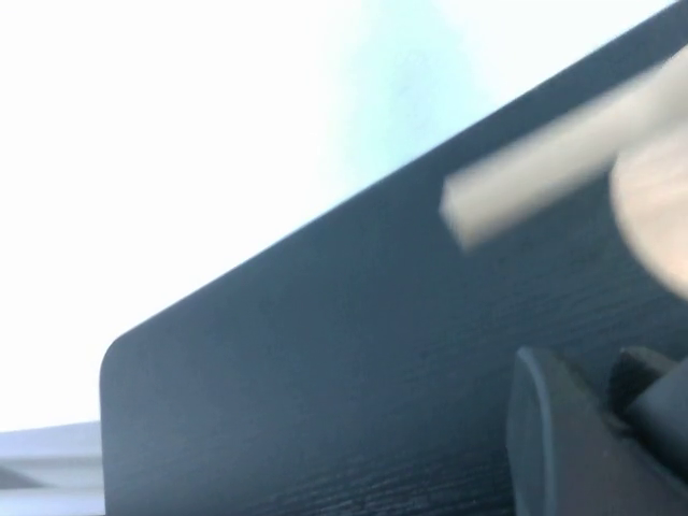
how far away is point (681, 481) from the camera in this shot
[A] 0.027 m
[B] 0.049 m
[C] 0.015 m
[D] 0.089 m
D
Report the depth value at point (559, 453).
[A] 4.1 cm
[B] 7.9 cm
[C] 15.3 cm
B
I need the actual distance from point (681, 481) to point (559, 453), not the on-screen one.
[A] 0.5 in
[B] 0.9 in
B
